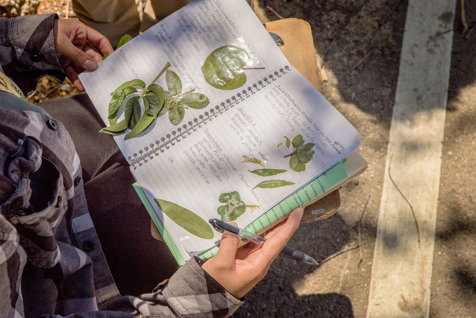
Q: So how far away from us is the ballpoint pen at x=259, y=241 in this picture? Reply in plain English.
A: Somewhere near 39.8 cm.
Q: Kindly provide the distance between the metal spiral binding at x=200, y=121 and the pressed green leaf at x=186, y=219. Reply in plain English.
A: Looks like 12.2 cm.
Q: Depth estimate for the metal spiral binding at x=200, y=121, please. Reply in plain English.
A: Around 42.2 cm.
Q: Which one is less deep in the scene, the small twig on ground at x=404, y=198 or the pressed green leaf at x=186, y=219? Reply in plain English.
A: The pressed green leaf, by the look of it.
Q: How far away does the point at x=174, y=99 sit from the point where this was shot? Reply in plain English.
A: The depth is 43.0 cm.
Q: Estimate, in the real 3D scene, the distance from the small twig on ground at x=404, y=198 to the ballpoint pen at x=259, y=241. Reply in plain English.
A: Close to 45.9 cm.
